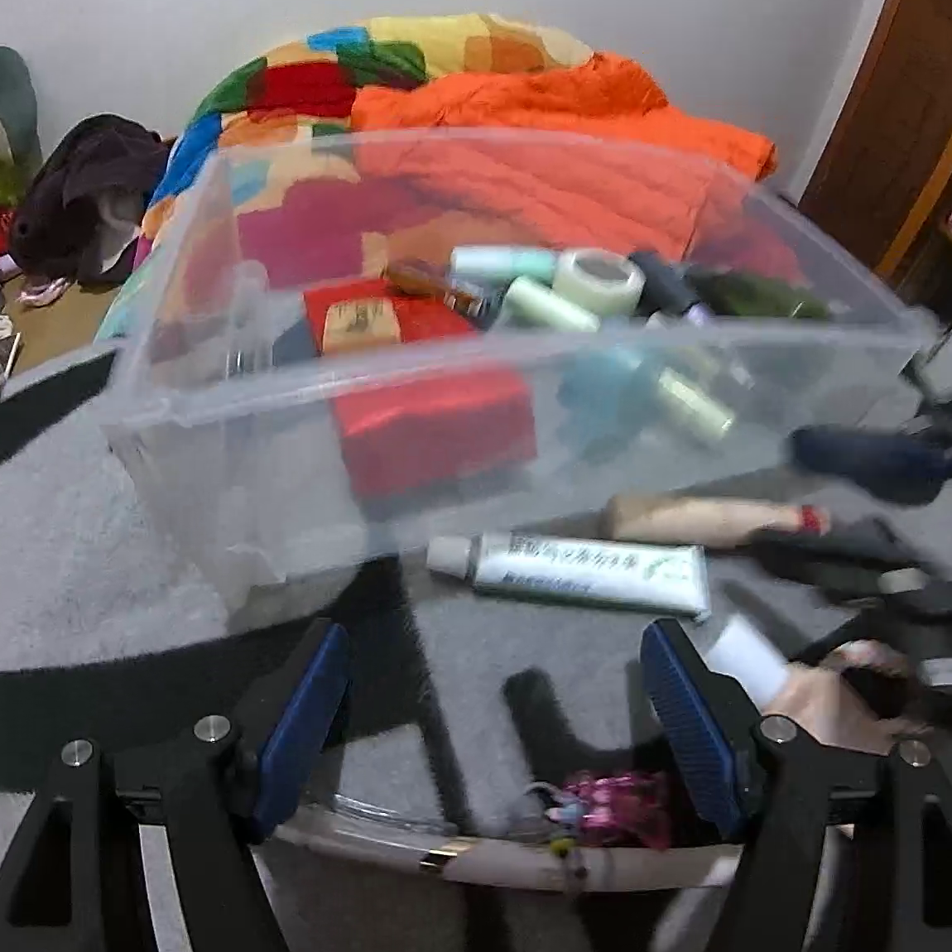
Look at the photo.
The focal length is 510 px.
(1) Looking through the camera, how would the red packet at pixel x=457, y=425 have to move, left/right, up/down and forward/back, to end up at the white ointment tube at pixel x=554, y=568? Measure in cm. Use signs: + is right and down and forward.
Solution: [2.3, 3.4, 3.0]
(2) From what you can see, is the white ointment tube too wide to fit between fingers opened to 0.68 centimeters? Yes or no?
Solution: yes
